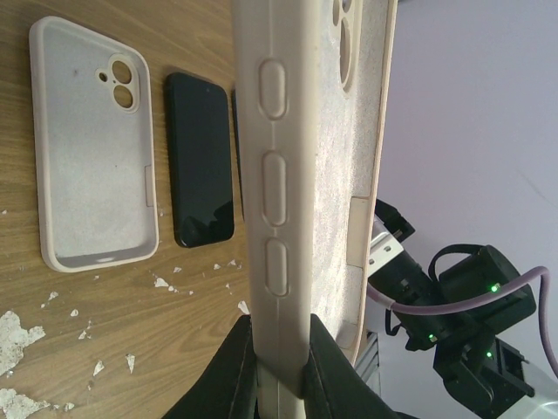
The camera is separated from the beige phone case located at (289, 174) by 53mm.
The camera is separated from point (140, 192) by 251mm.
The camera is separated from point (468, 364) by 340mm.
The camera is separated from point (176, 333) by 280mm.
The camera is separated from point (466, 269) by 337mm.
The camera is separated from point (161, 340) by 267mm.
